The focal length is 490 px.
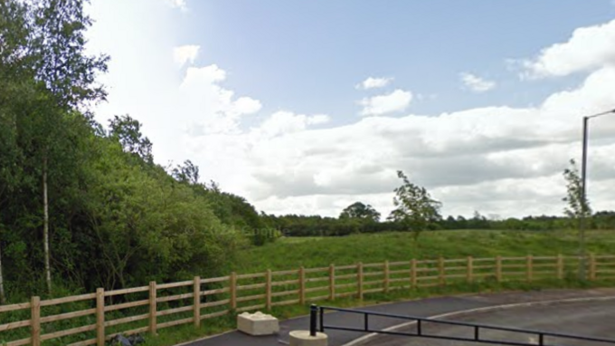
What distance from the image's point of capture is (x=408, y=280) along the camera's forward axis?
21068mm

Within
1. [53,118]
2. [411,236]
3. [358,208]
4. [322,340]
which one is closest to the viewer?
[322,340]

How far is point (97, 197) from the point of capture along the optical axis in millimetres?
15685

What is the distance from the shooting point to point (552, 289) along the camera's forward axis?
2295 centimetres

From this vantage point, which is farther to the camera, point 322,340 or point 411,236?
point 411,236

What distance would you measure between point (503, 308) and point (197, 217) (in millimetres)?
10811

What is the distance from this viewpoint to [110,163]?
1747 cm

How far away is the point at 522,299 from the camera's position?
1994cm

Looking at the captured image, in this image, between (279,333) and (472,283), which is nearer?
(279,333)

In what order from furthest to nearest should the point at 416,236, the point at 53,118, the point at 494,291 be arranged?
the point at 416,236 → the point at 494,291 → the point at 53,118

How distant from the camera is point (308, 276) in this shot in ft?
89.0

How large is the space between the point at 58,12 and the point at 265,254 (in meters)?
22.6

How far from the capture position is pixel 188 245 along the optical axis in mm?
15594

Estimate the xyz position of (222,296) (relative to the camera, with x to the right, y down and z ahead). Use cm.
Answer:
(-316, 456, 1811)

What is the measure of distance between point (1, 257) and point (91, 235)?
114 inches

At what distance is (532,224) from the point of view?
5016 centimetres

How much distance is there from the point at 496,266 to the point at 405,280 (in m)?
5.00

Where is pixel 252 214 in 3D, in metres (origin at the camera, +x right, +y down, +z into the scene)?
(-4.07, 3.00, 35.95)

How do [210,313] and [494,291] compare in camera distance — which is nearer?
[210,313]

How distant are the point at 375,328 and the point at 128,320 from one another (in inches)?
267

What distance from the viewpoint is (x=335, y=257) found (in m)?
32.9

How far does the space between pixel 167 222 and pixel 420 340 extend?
8076mm

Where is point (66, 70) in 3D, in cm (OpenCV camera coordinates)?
(-720, -307, 1403)
